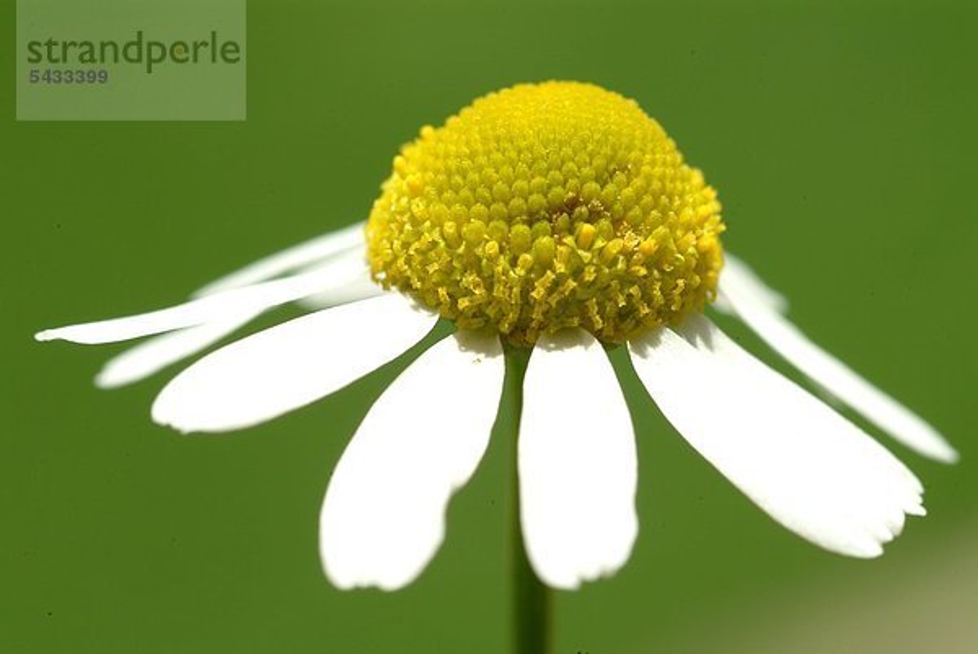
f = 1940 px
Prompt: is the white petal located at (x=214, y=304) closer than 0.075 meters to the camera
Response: yes

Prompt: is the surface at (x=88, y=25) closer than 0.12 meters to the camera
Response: yes

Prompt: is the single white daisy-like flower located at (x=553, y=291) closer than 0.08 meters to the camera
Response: yes

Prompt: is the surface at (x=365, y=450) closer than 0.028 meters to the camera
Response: no

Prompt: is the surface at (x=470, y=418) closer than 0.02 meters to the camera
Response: no

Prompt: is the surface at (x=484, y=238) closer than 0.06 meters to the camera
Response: yes

